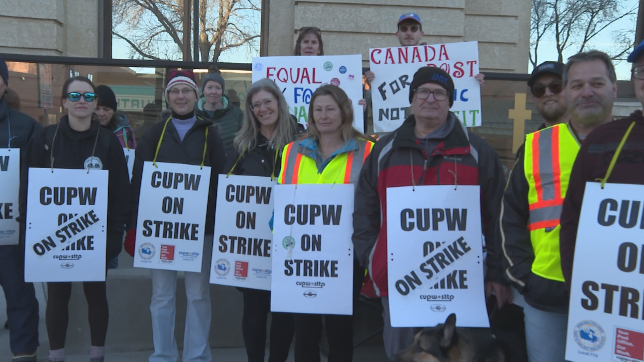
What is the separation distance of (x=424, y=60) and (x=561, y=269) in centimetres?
321

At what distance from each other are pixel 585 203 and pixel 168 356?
3.21 m

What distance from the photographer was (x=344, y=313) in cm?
343

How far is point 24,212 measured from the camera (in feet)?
13.5

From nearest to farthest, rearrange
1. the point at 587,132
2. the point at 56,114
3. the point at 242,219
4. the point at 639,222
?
the point at 639,222 → the point at 587,132 → the point at 242,219 → the point at 56,114

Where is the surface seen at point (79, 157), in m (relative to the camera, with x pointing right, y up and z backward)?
(-1.74, 0.17, -4.12)

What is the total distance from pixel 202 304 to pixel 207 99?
197 centimetres

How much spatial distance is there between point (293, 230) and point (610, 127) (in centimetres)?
187

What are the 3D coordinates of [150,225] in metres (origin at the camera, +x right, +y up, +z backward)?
(-1.24, -0.32, -4.17)

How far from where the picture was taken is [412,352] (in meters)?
2.93

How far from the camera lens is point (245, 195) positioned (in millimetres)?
3984

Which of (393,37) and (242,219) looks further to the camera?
(393,37)

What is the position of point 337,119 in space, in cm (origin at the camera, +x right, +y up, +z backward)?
(10, 39, -361)

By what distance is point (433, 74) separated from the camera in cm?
312

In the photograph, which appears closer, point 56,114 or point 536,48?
point 56,114

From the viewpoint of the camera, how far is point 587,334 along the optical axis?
90.0 inches

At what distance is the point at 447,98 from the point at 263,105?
138 centimetres

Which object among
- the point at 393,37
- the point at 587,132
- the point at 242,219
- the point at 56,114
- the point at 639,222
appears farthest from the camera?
the point at 393,37

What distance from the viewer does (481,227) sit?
3002 mm

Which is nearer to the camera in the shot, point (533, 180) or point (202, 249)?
point (533, 180)

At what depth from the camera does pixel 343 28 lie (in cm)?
905

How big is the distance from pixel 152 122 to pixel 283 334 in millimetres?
3351

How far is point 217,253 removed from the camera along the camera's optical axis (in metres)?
4.06
